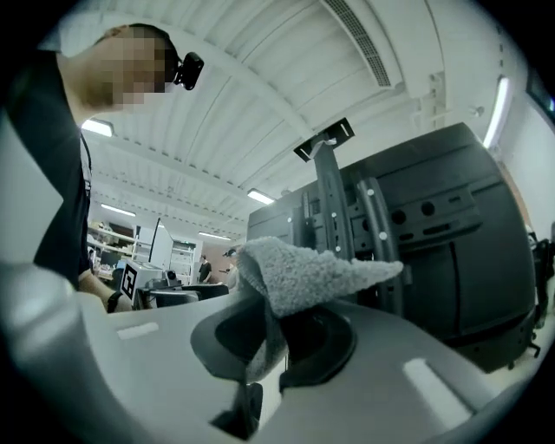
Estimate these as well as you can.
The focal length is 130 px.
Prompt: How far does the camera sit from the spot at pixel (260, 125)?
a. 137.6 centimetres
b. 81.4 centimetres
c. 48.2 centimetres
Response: a

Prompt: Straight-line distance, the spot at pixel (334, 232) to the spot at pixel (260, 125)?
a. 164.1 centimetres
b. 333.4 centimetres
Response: a

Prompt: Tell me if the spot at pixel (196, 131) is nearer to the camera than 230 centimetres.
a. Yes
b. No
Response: a

